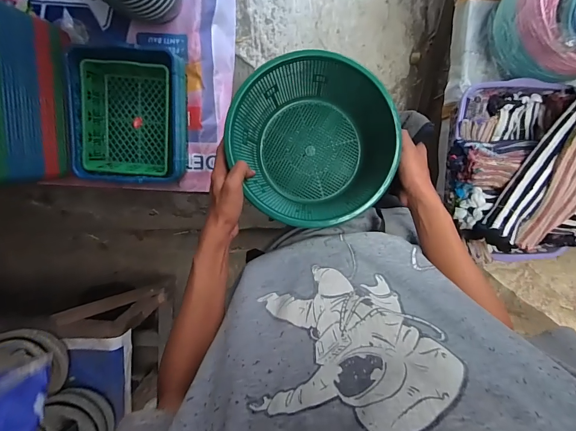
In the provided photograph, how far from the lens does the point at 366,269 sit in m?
0.439

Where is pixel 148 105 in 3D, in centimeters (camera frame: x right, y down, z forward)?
(-37.4, -30.1, 94.0)

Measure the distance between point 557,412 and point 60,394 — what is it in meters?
1.161

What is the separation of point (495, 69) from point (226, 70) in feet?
2.497

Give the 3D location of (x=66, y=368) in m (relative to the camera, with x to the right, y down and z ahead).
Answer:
(-0.662, 0.461, 1.079)

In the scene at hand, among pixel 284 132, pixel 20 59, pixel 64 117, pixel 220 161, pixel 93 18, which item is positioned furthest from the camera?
pixel 93 18

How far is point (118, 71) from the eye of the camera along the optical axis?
926mm

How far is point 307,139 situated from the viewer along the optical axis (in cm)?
62.0

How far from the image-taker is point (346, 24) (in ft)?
4.235

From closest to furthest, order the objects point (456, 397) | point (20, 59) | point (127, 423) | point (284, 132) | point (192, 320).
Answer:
point (456, 397) < point (127, 423) < point (192, 320) < point (284, 132) < point (20, 59)

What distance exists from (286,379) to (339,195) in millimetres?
356

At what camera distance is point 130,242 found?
150.3cm

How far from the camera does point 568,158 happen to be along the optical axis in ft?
2.264

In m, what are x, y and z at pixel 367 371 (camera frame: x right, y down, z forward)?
(0.072, 0.141, 0.303)

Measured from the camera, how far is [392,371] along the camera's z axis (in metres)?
0.295

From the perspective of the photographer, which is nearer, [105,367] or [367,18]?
[105,367]

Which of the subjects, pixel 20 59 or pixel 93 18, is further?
pixel 93 18

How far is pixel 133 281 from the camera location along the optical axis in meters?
1.516

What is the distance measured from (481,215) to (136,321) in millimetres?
1147

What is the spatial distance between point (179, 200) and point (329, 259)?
43.96 inches

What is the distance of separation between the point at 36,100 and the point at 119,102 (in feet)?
0.617

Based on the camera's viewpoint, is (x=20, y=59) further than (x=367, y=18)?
No

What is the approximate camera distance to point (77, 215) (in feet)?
4.884
